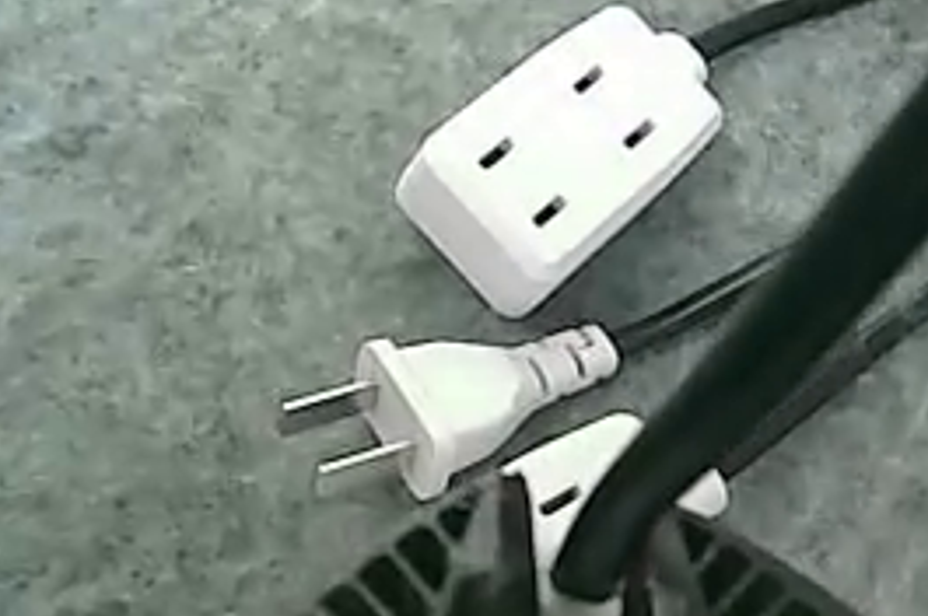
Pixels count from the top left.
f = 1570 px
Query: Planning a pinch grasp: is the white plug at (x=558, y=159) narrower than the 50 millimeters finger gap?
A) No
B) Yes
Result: B
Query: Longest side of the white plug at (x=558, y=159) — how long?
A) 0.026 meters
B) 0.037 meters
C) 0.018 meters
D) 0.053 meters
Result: D
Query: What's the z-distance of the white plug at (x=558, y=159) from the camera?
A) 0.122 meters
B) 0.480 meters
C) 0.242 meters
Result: C
